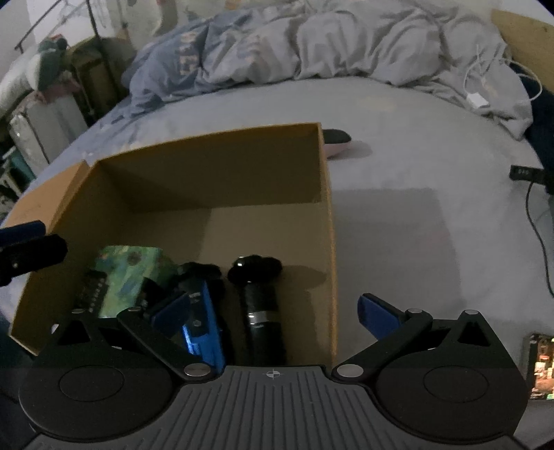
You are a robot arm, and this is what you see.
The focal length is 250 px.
greater camera distance (the point at column 136, row 256, the point at column 89, row 321) - the point at column 136, row 256
depth to the point at column 362, row 45 - 63.2 cm
estimated depth of the point at column 187, row 125 - 59.8 cm
camera range to the point at column 283, row 215 - 33.0 cm
the point at column 163, row 249 range from camera - 32.5 cm
measured distance the point at column 362, row 45 to the point at column 438, row 218 - 66.8 cm
camera range to the point at column 438, row 218 - 29.4 cm
the point at column 136, row 256 to the point at column 163, row 249 dist - 7.3 cm
